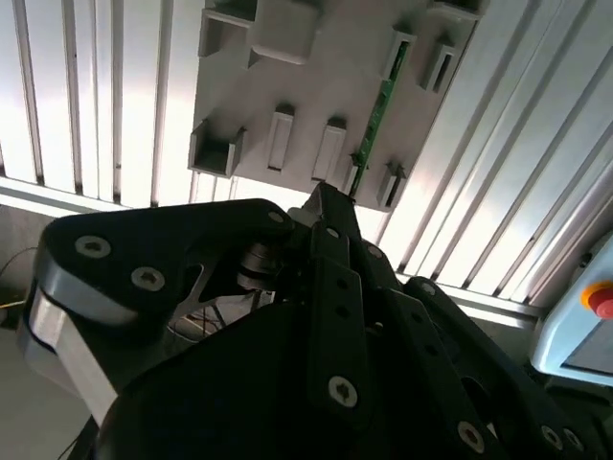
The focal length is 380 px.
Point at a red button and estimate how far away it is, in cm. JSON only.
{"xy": [601, 301], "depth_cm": 36.8}
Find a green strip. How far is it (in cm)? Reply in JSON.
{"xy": [360, 157], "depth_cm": 34.3}
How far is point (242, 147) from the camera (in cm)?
35.4
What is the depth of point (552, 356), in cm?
42.7
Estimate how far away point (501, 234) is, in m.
0.401
